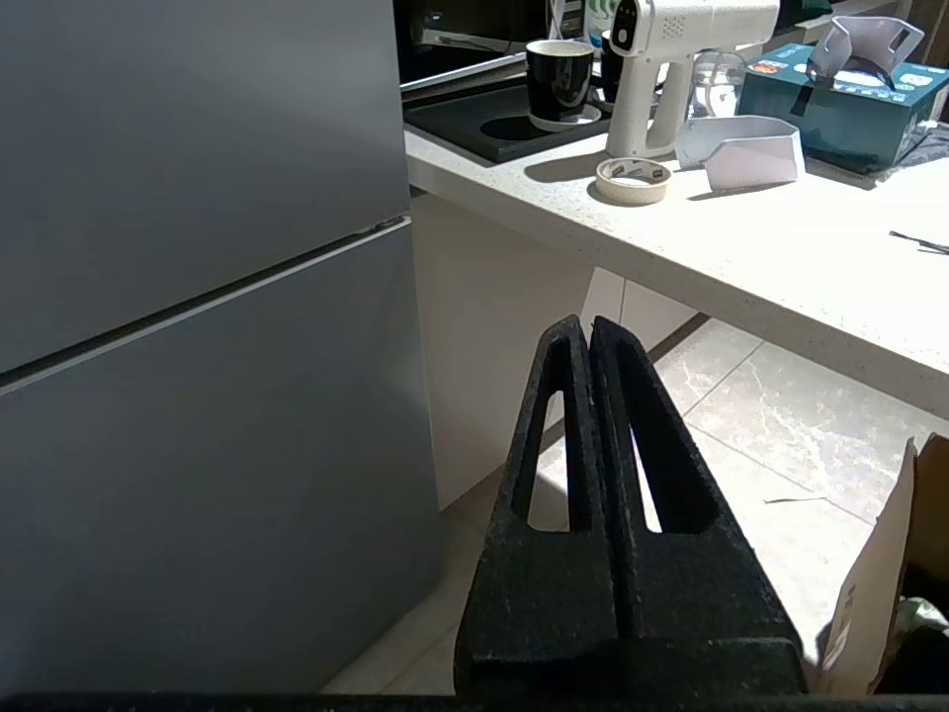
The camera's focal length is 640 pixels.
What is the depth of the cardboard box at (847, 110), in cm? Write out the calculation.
Actual size ≈ 19.6 cm
Opposite edges: (740, 93), (917, 122)
Apparent size = √((917 − 740)² + (122 − 93)²) = 179 px
Depth = focal length × actual size / apparent size = 640 × 19.6 / 179 = 70.1 cm
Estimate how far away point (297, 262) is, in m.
0.658
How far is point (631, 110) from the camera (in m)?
0.721
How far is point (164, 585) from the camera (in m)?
0.696
